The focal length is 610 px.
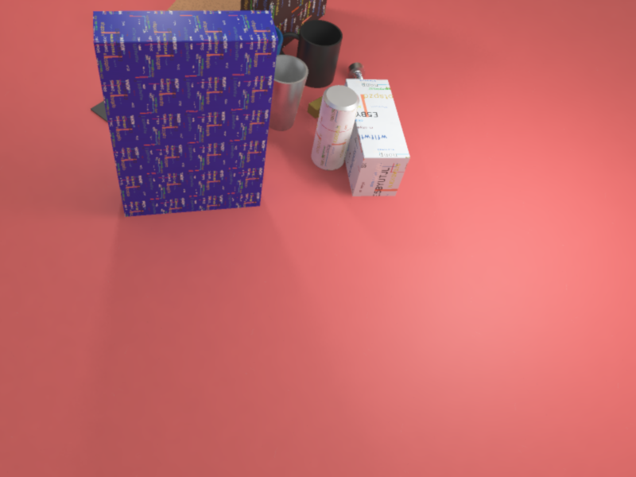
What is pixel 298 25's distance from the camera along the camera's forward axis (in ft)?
3.72

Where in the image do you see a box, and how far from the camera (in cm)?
(375, 141), 89.5 cm

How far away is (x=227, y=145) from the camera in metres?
0.79

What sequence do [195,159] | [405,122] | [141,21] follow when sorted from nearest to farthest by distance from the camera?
1. [141,21]
2. [195,159]
3. [405,122]

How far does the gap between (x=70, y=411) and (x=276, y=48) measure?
47.1 centimetres

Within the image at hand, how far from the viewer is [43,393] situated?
70.6cm

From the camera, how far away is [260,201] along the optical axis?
0.90 metres

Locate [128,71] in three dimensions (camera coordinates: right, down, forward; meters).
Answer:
(-0.205, -0.180, 0.663)

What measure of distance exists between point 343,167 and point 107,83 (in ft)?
1.35

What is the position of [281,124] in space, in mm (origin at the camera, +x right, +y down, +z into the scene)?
(-60, -184, 990)

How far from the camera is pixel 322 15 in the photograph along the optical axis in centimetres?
119.9

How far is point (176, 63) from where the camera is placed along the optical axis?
0.67 meters

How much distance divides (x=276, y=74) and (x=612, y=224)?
0.59 metres

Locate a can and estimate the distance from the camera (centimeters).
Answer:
(335, 126), 88.8 centimeters

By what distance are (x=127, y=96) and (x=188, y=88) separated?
6.8 cm

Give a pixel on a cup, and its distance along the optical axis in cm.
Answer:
[287,91], 92.6 cm

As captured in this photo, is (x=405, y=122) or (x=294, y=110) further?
(x=405, y=122)

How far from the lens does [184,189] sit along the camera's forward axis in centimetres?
84.1

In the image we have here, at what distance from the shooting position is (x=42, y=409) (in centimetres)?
69.6

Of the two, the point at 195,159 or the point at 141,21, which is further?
the point at 195,159
